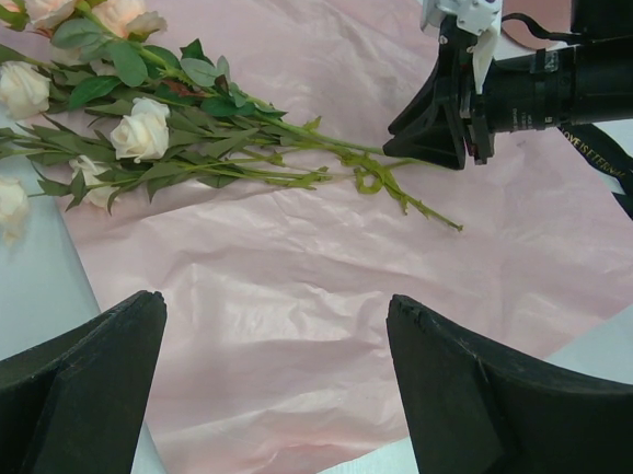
Q1. From the middle of the image, which direction, right or left, should a sideways sweep go so that it meets the small cream rose @ (23,87) on its way to the border?
A1. left

Q2. If the gripper's shell got scuffed by the small cream rose @ (23,87), which side, right or left in the camera's view, would the scuff least likely be on?
A2. right

